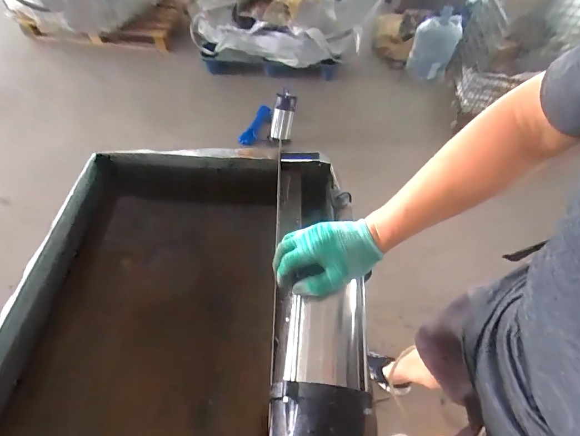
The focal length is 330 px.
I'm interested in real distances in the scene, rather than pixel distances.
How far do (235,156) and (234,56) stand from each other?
1.636 metres

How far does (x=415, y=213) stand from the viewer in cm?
43.5

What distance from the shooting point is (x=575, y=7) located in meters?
1.830

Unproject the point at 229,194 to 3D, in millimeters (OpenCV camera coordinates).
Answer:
(-169, -66, 927)

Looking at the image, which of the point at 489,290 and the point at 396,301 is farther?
the point at 396,301

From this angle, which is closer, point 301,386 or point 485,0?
point 301,386

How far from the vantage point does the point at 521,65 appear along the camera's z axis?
2248mm

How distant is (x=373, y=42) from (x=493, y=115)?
7.227 feet

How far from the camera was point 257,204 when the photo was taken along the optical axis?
0.967m

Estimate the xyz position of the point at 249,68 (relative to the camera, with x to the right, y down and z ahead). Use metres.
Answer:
(-0.268, -0.978, 2.161)

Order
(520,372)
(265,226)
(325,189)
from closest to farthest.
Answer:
1. (520,372)
2. (325,189)
3. (265,226)

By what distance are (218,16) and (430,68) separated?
1384 millimetres

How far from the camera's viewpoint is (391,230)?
440 mm

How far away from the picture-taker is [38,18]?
6.442ft

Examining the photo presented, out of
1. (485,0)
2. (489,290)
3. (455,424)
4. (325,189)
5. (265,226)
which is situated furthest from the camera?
(485,0)

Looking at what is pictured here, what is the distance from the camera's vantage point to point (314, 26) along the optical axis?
72.77 inches

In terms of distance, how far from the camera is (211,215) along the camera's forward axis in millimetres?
958

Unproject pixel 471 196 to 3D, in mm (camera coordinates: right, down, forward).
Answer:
(230, -27, 416)

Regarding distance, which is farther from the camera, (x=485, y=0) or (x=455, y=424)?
(x=485, y=0)

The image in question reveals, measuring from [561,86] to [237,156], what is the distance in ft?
1.940

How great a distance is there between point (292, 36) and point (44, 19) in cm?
148.0

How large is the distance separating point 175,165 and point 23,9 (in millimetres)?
2000

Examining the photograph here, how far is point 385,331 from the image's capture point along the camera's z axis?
132.2cm
